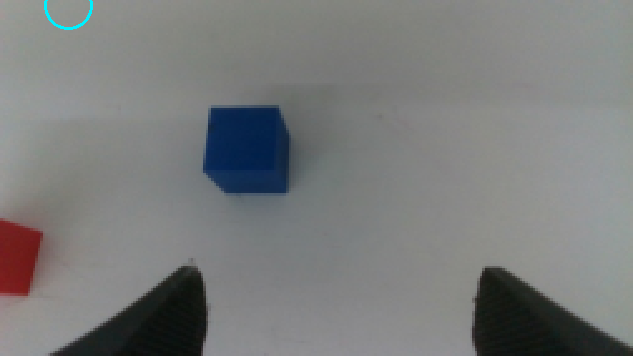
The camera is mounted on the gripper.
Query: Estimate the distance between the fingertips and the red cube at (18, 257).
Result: Approximately 31 cm.
